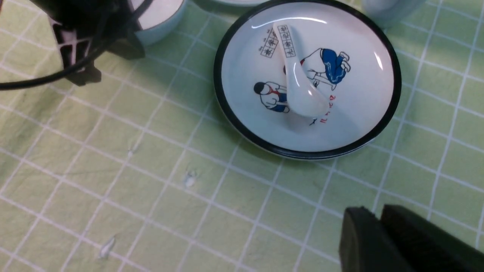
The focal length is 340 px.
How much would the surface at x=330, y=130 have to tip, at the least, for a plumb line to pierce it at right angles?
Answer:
around 11 degrees
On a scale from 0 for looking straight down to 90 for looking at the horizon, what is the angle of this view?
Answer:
around 20 degrees
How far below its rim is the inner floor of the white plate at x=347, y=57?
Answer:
around 1.7 centimetres
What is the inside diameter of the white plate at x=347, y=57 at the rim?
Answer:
around 17.4 centimetres
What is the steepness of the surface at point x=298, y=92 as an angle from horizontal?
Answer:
around 15 degrees
